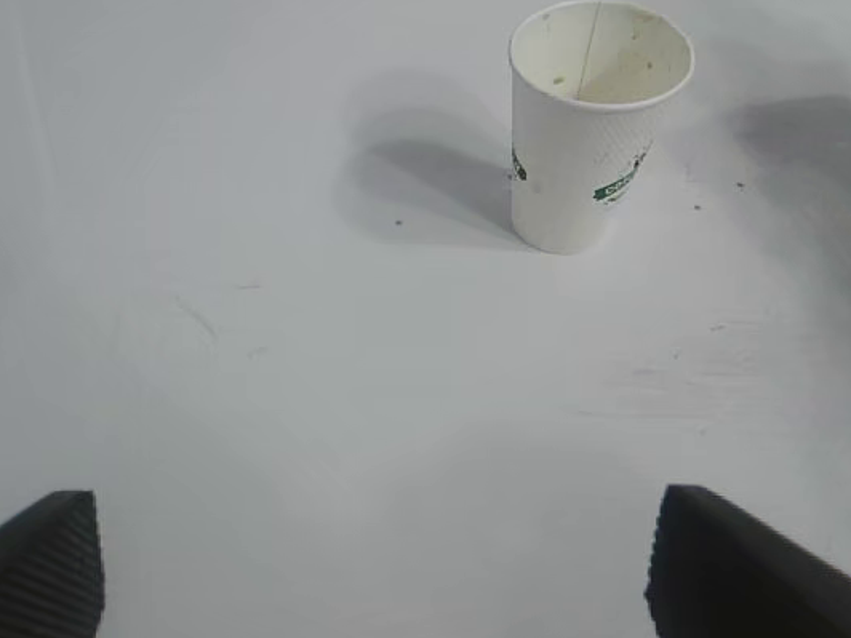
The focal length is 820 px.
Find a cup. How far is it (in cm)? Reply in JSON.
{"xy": [600, 67], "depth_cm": 47.3}
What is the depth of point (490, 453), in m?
0.419
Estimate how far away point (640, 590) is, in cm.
37.9
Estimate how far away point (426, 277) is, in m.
0.485
